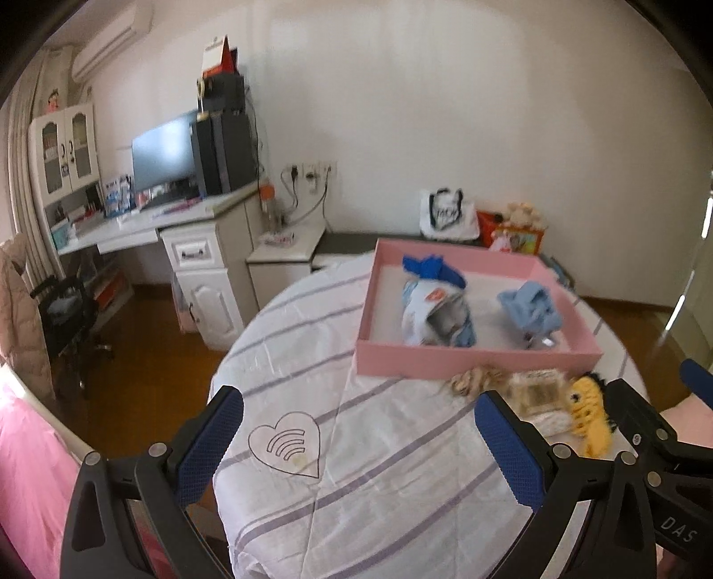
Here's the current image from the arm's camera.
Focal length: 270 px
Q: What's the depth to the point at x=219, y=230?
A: 1092 mm.
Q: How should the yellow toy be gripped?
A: Gently, around its body.
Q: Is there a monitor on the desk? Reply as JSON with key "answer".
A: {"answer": "yes"}
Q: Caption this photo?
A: A robot gripper reaches over a striped bed holding a pink box of cloth items and some toys.
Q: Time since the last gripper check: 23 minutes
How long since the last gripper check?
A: The last gripper check was 23 minutes ago.
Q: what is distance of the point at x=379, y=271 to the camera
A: 531 mm.
